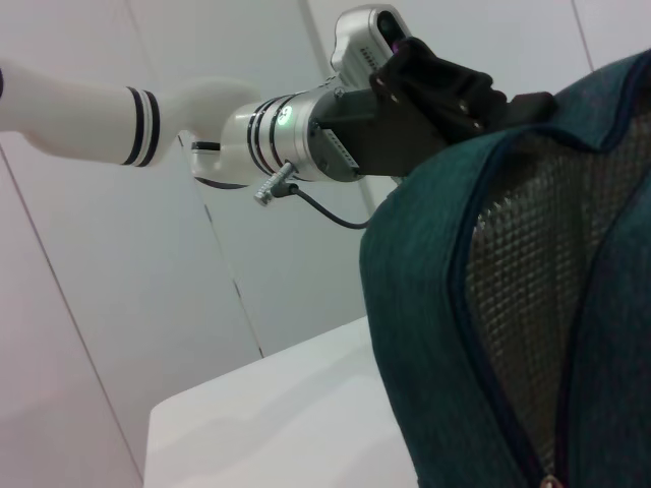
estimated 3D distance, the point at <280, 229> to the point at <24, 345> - 58 centimetres
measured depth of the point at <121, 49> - 126 centimetres
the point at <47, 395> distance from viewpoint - 130 centimetres
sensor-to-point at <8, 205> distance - 124 centimetres
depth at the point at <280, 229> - 137 centimetres
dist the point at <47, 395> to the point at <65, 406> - 4 centimetres
